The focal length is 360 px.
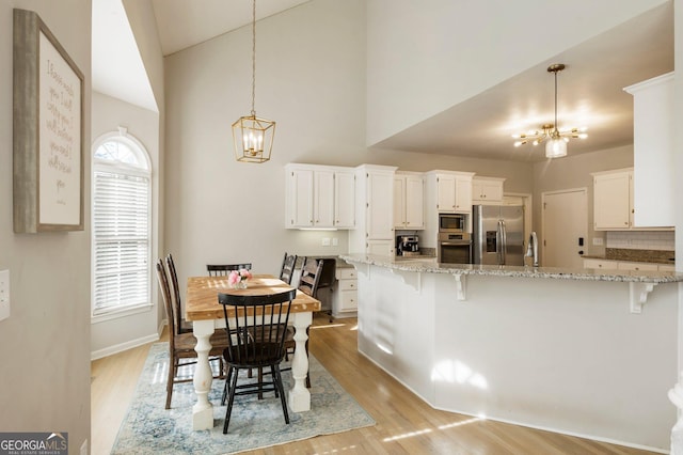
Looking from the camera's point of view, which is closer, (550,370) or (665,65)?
(550,370)

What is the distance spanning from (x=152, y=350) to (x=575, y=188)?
717 cm

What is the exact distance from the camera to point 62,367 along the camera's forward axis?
1418 mm

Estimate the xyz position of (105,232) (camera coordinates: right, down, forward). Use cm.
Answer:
(-253, 5, 381)

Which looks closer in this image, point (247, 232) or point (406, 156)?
point (247, 232)

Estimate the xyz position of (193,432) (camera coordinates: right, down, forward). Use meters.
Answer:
(-0.97, 1.34, 2.34)

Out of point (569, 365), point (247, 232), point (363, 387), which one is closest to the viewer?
point (569, 365)

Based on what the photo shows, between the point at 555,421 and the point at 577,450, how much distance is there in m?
0.23

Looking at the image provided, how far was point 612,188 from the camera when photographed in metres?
5.45

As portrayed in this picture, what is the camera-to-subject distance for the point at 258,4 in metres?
4.95

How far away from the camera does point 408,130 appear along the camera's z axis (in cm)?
511

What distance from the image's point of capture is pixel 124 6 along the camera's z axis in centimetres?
242

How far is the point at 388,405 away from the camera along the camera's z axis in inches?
107

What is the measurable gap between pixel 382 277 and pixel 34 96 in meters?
2.86

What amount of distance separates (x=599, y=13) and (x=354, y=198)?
3691 millimetres

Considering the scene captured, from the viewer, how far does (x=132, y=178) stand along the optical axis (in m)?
4.09

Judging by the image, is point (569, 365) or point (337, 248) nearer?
point (569, 365)

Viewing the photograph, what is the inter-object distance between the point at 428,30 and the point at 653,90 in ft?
9.36

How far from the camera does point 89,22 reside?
174 cm

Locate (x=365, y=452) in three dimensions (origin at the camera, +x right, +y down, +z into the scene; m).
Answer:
(0.15, 1.36, 2.15)

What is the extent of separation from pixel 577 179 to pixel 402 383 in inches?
218

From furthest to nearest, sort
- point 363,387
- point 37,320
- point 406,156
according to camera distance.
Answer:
point 406,156
point 363,387
point 37,320

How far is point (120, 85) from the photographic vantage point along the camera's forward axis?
361 centimetres
